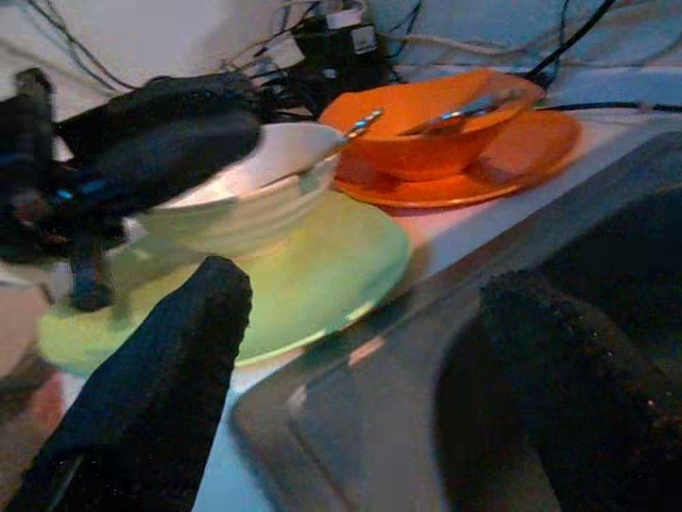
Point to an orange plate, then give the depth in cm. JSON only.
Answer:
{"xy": [510, 159], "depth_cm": 35.5}

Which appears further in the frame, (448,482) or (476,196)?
(476,196)

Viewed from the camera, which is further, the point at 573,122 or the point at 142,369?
the point at 573,122

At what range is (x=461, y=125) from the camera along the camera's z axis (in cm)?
29.0

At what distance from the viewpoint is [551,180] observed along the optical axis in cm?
33.1

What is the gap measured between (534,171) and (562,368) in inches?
11.31

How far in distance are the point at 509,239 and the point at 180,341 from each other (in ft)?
0.816

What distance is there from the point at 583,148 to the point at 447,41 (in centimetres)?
28.3

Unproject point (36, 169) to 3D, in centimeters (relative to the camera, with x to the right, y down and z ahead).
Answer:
(-9.6, -2.7, 13.5)

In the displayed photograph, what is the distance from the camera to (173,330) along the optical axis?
70 millimetres

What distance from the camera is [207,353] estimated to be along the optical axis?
0.075m

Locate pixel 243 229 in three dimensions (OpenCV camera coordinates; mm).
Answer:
(-55, -13, 245)

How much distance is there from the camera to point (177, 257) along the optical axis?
30.8 centimetres

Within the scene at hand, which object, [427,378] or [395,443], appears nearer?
[395,443]

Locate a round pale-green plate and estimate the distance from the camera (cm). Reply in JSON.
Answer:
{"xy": [320, 284], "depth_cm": 24.6}

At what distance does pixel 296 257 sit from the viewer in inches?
10.85

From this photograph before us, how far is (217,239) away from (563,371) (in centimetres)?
20.7

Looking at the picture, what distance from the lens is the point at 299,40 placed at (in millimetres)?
653

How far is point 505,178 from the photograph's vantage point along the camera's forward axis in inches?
13.04
